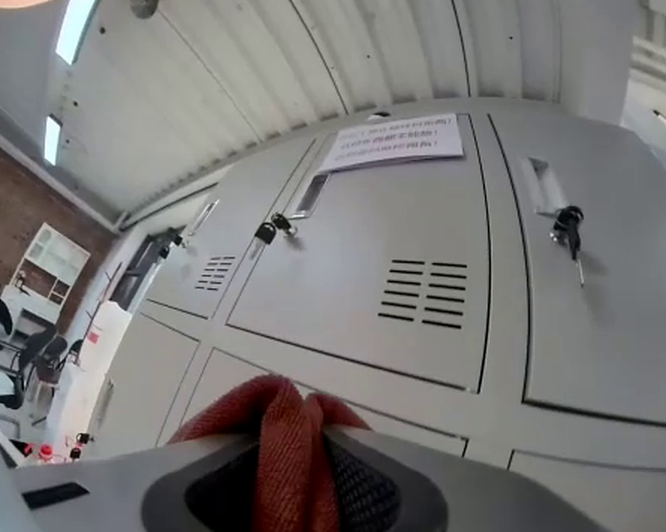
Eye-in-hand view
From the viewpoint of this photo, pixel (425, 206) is 24 centimetres away.
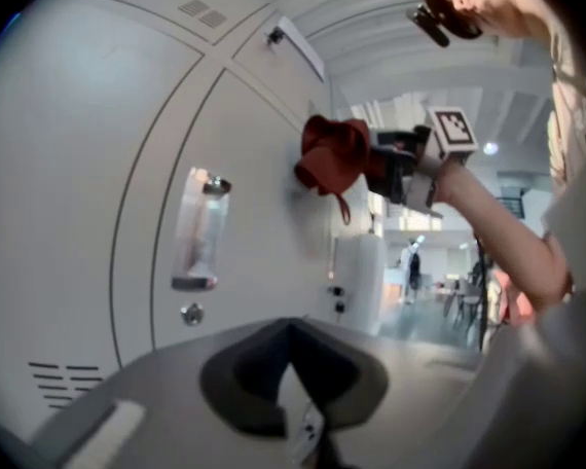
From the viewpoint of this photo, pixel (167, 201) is 10 centimetres away.
